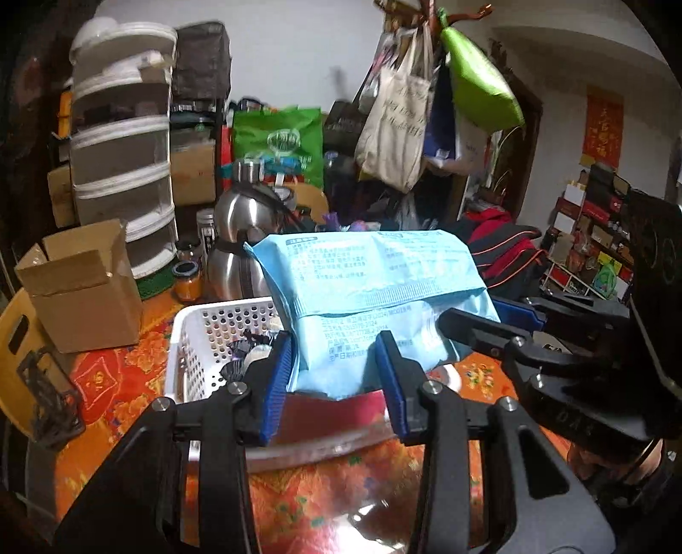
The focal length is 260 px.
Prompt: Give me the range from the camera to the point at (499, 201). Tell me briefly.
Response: Approximately 1786 mm.

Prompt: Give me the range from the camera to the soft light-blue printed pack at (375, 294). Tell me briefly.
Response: Approximately 131 mm.

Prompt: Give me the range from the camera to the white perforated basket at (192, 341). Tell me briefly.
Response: Approximately 302 mm.

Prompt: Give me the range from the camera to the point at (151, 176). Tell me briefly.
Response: Approximately 389 mm.

